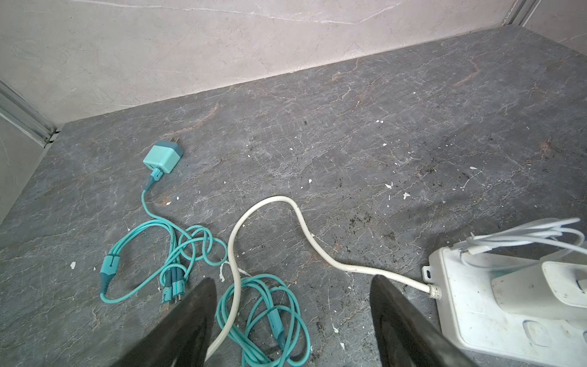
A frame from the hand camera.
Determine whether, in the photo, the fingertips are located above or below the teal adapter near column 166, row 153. In the photo, the fingertips are below the teal adapter near column 166, row 153.
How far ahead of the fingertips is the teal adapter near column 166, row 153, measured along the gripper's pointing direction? Estimated 254 mm.
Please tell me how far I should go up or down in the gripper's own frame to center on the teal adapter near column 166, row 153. Move the gripper 35 mm down.
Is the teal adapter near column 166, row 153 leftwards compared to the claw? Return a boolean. True
